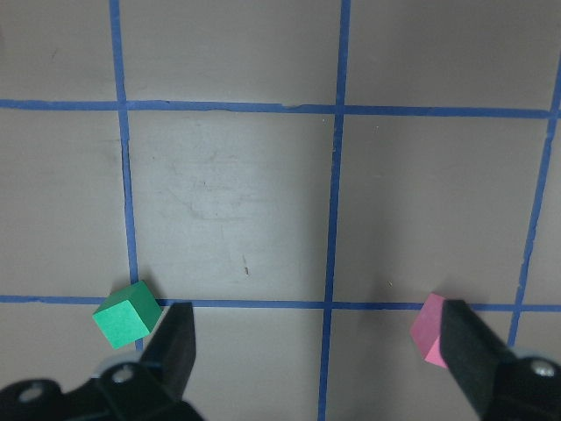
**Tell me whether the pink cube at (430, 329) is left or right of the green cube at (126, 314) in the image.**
Right

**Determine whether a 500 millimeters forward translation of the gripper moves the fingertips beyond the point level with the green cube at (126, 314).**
Yes

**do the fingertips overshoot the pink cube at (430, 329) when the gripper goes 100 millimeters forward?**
No

